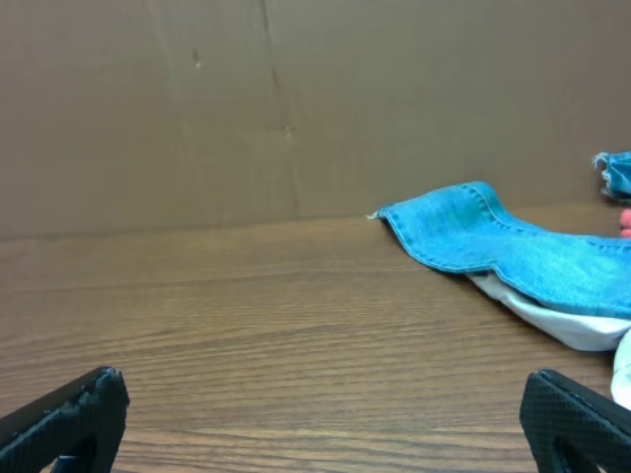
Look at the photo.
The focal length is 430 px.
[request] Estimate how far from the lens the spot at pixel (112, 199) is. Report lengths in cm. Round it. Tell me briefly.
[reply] 67cm, roughly.
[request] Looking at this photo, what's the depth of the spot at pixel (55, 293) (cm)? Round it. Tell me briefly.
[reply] Approximately 54cm.
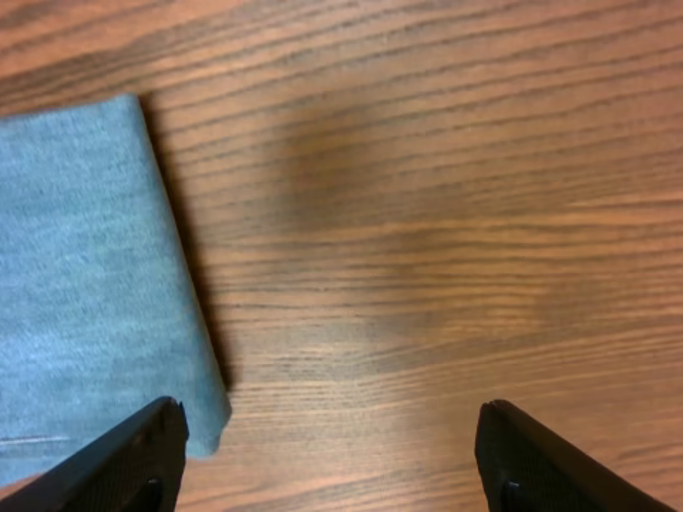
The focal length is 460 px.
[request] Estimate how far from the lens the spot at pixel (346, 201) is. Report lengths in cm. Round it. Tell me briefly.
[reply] 23cm, roughly.
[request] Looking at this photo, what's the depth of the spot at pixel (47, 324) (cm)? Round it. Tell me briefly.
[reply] Approximately 24cm.
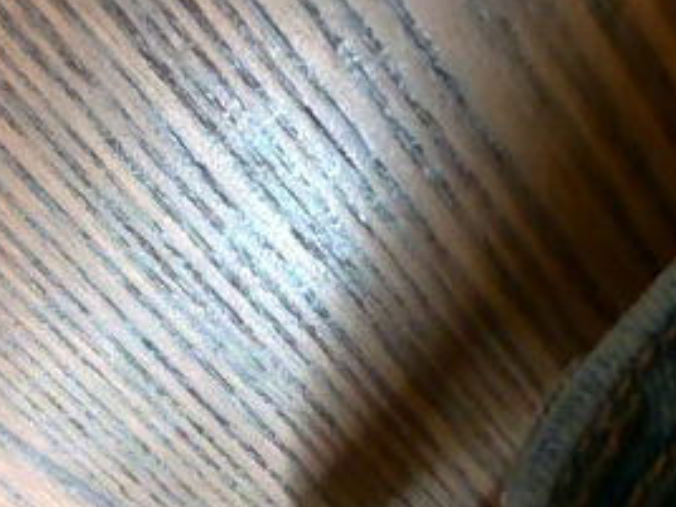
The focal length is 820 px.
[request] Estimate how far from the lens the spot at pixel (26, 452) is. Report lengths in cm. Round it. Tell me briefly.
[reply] 11cm, roughly.
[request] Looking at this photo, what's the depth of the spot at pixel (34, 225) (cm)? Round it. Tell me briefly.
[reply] Approximately 8cm.
